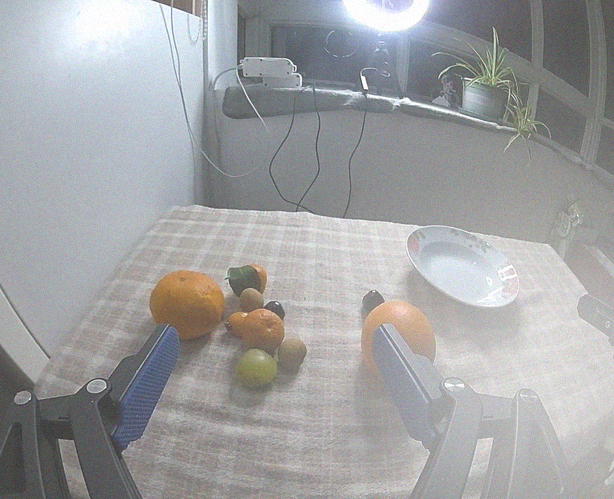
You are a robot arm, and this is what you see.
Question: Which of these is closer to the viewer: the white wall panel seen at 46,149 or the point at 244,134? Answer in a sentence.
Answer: Between the white wall panel seen at 46,149 and the point at 244,134, the lens is nearest to the white wall panel seen at 46,149.

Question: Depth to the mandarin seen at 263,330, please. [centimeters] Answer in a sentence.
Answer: Measured from the camera, the mandarin seen at 263,330 is 23.9 cm away.

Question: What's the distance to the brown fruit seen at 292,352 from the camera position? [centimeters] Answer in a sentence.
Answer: Along the camera's viewing axis, the brown fruit seen at 292,352 is 23.6 cm out.

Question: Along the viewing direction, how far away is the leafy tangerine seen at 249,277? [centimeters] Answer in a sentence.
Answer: The camera's distance to the leafy tangerine seen at 249,277 comes out to 29.7 cm.

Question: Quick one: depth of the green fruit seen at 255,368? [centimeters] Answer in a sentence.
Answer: The green fruit seen at 255,368 sits 21.5 cm from the camera.

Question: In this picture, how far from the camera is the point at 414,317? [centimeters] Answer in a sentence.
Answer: Seen from the camera, the point at 414,317 lies at a depth of 22.7 cm.

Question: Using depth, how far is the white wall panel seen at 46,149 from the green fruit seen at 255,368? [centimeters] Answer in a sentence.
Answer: The distance from the white wall panel seen at 46,149 to the green fruit seen at 255,368 is 30.6 cm.

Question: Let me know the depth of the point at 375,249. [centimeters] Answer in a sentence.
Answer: The point at 375,249 has a depth from the camera of 41.7 cm.

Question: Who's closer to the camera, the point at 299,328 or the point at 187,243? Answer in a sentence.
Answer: When the point at 299,328 and the point at 187,243 are compared by distance to the camera, the closer is the point at 299,328.

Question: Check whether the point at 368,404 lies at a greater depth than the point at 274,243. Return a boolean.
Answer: false

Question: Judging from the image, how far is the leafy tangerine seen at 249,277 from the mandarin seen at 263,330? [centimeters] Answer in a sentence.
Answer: The direct distance between the leafy tangerine seen at 249,277 and the mandarin seen at 263,330 works out to 7.5 cm.

